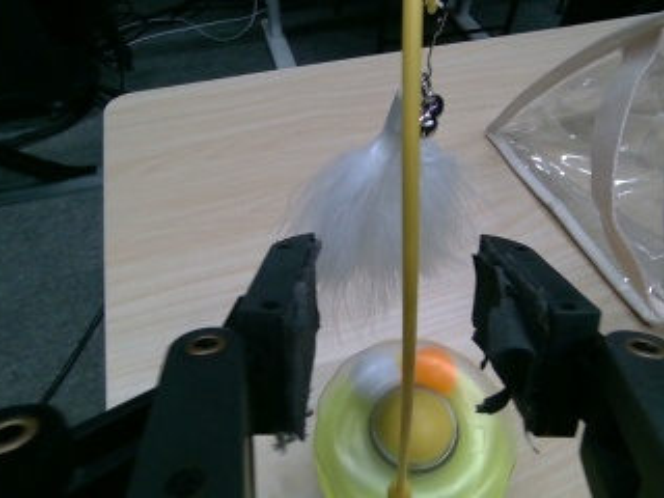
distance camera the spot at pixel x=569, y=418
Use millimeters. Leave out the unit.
77
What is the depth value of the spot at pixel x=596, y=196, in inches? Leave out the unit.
9.2
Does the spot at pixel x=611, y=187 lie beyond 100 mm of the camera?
Yes
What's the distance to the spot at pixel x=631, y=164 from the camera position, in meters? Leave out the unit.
0.363
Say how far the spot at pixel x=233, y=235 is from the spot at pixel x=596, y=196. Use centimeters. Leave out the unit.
23.2
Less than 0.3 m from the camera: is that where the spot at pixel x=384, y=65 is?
No
